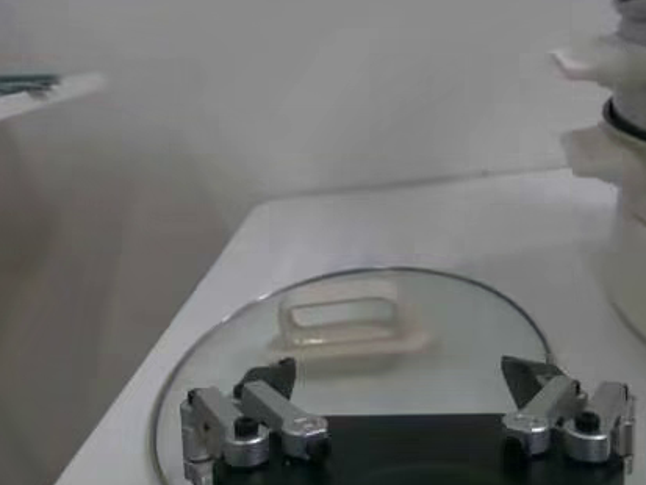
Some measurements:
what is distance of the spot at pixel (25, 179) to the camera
0.782 m
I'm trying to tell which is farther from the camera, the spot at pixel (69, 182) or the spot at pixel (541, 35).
the spot at pixel (69, 182)
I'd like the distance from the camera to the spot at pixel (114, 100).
0.712 m
